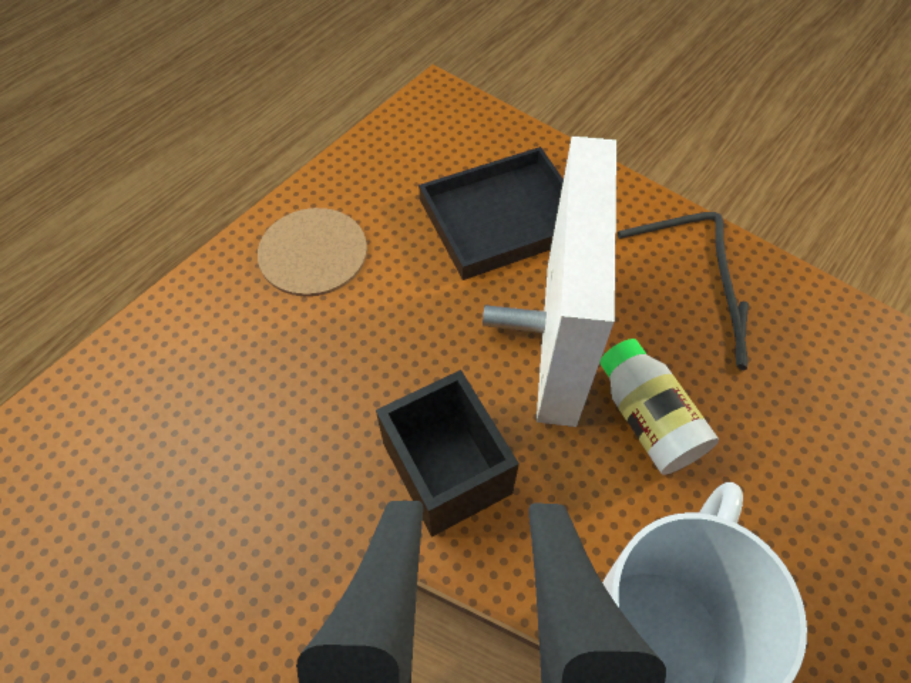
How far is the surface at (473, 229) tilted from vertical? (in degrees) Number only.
90
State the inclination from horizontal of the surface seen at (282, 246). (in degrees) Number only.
0
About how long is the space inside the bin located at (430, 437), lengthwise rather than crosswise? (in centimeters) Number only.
6.0
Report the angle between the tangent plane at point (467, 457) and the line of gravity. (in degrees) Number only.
90
